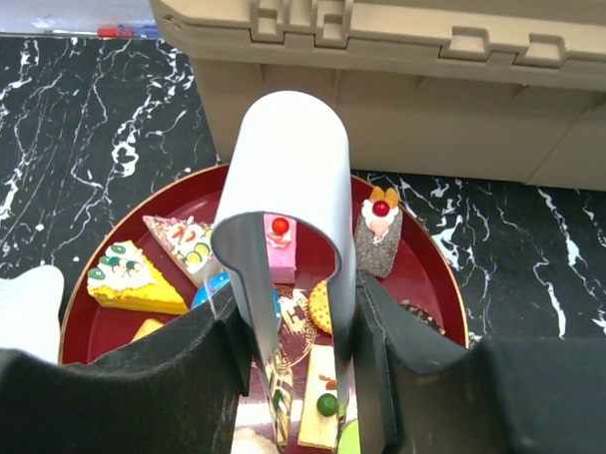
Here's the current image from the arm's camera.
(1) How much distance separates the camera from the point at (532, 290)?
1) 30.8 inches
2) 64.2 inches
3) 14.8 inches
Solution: 3)
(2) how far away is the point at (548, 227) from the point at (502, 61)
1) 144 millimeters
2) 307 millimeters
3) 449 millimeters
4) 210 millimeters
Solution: 4)
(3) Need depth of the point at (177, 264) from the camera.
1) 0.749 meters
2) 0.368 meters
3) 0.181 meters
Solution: 2)
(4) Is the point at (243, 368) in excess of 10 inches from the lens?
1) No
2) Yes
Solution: 1)
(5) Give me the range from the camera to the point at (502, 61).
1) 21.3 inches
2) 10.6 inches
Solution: 2)
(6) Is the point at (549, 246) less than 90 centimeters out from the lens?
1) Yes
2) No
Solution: 1)
